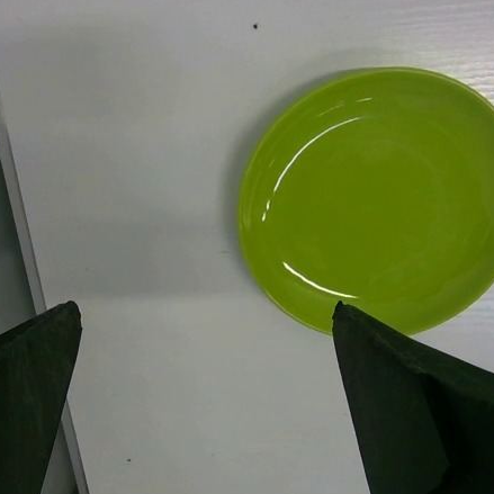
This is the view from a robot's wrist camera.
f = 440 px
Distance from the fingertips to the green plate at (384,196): 14.4 cm.
